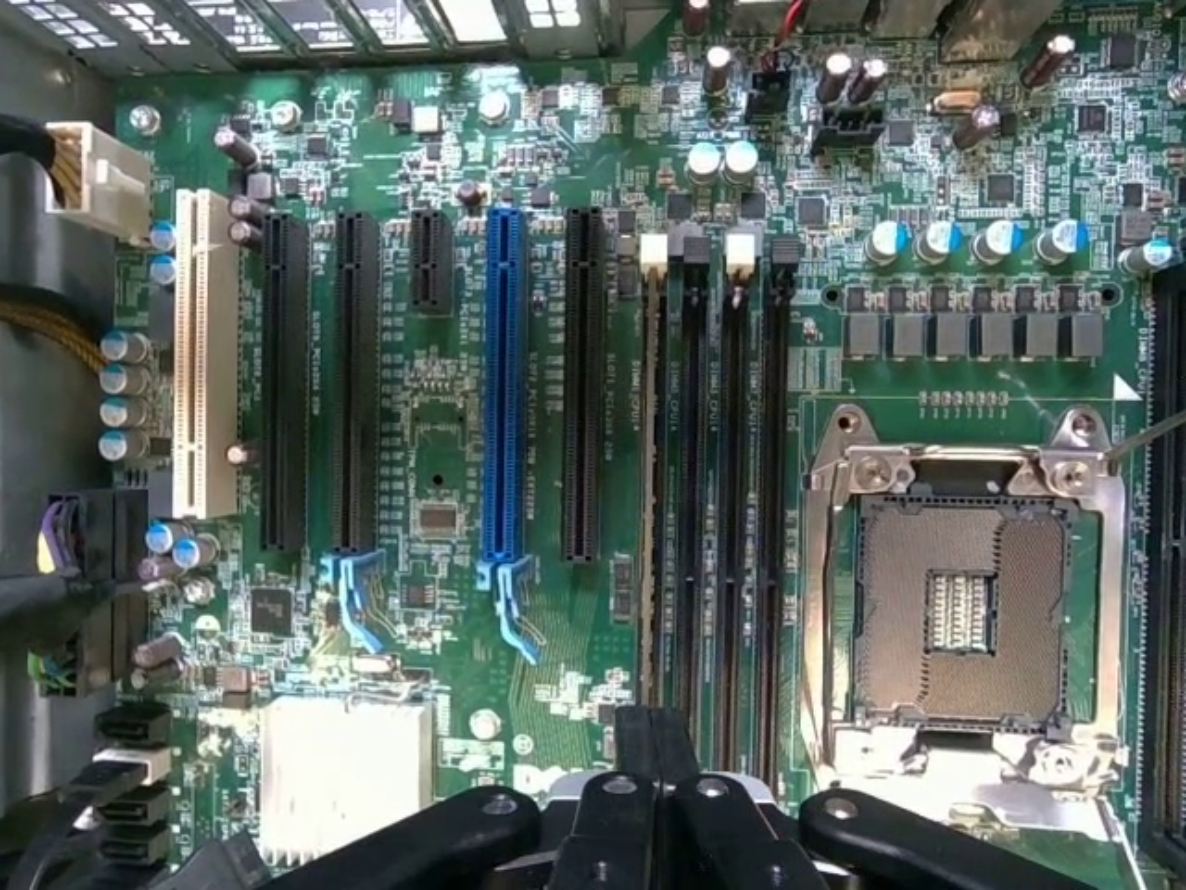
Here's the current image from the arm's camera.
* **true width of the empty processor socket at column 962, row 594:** 0.048 m
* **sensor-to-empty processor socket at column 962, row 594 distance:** 0.182 m
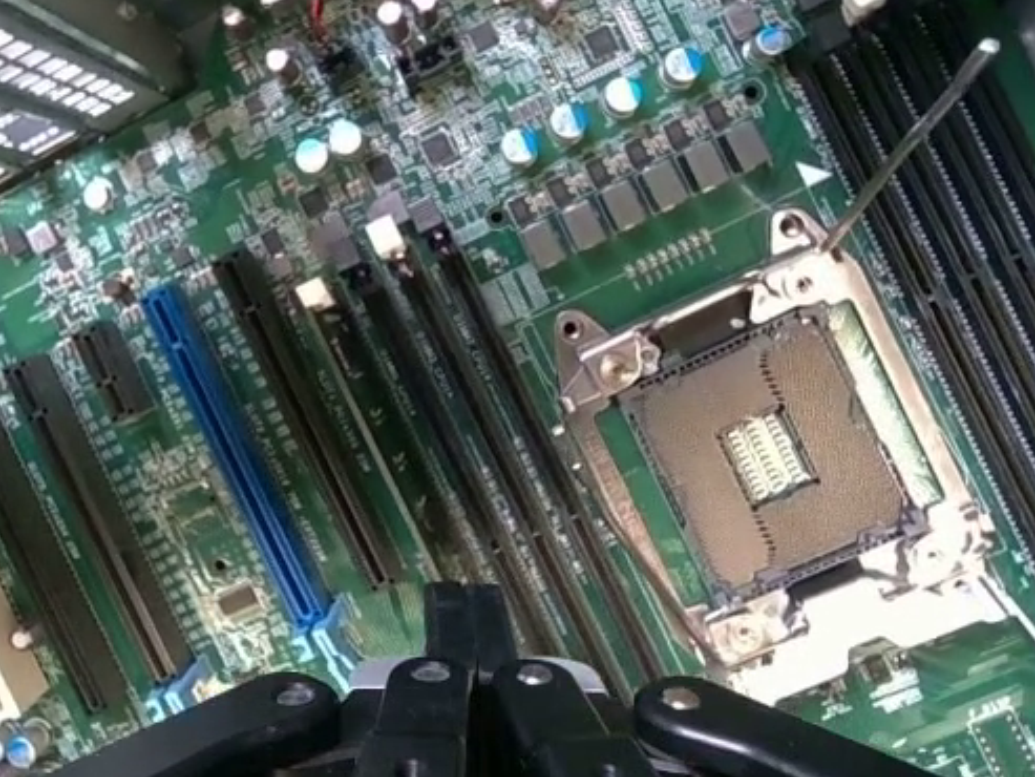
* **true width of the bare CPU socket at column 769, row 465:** 0.050 m
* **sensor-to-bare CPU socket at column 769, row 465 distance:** 0.197 m
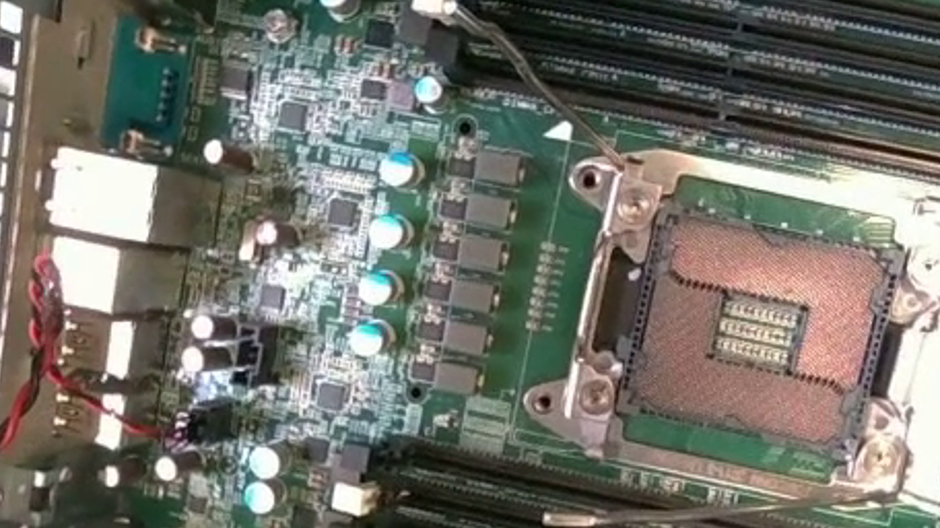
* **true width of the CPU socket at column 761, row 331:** 0.059 m
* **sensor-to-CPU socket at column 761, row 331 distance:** 0.198 m
